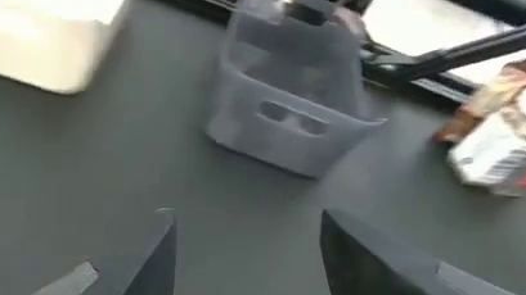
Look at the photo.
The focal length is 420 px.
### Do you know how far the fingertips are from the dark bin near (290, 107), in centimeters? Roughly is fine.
23

